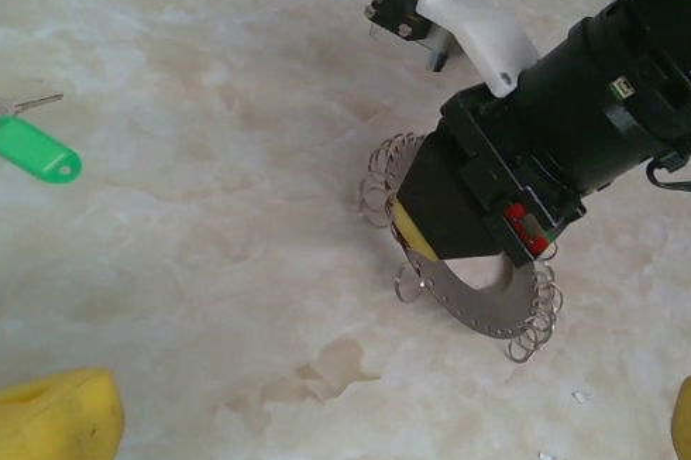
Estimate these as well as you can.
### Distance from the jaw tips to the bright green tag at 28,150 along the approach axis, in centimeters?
18.5 centimeters

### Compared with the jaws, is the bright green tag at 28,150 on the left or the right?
left

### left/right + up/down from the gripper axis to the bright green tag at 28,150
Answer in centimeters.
18.3 centimeters to the left and 2.7 centimeters down

